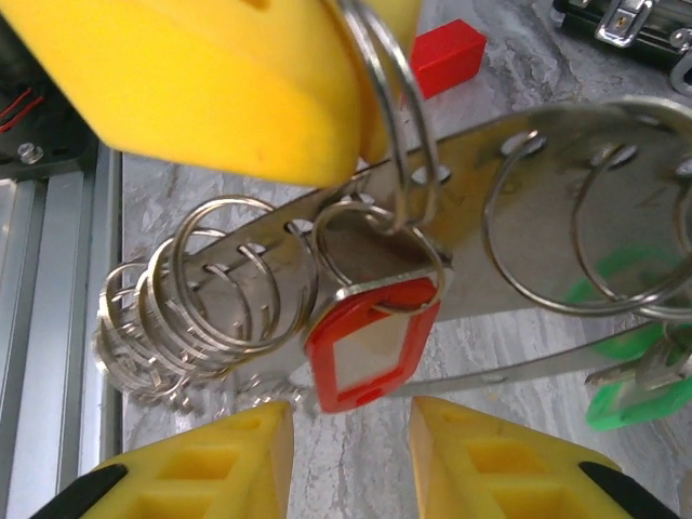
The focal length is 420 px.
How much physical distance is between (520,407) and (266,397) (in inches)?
4.69

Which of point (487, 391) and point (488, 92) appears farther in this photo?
point (488, 92)

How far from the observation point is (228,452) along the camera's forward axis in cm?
7.1

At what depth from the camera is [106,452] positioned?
191mm

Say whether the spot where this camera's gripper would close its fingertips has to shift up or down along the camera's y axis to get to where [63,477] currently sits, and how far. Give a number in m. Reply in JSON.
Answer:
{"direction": "down", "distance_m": 0.061}

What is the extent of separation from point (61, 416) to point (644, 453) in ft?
0.881

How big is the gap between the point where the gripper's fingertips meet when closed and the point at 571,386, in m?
0.153

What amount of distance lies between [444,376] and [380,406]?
1.36 inches

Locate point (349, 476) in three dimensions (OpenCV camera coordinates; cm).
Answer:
(0.1, 9.4, 18.3)

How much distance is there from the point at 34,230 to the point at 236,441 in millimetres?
250

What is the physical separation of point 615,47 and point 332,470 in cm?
35.3

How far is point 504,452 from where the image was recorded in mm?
72

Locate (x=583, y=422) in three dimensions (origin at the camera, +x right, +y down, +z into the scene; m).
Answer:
(0.108, 0.075, 0.192)

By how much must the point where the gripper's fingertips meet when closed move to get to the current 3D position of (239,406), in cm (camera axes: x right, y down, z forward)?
(-5.2, 3.4, 10.5)

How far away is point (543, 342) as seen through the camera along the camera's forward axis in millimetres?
211

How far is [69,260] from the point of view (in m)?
0.241

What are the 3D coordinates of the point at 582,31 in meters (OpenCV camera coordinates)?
(0.176, -0.171, 0.313)

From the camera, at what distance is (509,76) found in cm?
30.8

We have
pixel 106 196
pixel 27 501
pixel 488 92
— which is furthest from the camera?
pixel 488 92

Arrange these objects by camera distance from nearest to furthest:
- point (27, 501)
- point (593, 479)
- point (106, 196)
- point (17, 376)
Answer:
point (593, 479) → point (27, 501) → point (17, 376) → point (106, 196)

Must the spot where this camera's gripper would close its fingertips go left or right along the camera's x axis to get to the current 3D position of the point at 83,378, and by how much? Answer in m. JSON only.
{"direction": "left", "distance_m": 0.132}

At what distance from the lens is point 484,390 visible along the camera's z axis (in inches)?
7.88

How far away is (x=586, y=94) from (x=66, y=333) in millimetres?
362

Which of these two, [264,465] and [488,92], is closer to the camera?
[264,465]

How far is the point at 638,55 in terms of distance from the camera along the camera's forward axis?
11.91 inches

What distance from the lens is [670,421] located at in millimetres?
192

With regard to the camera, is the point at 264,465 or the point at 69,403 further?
the point at 69,403
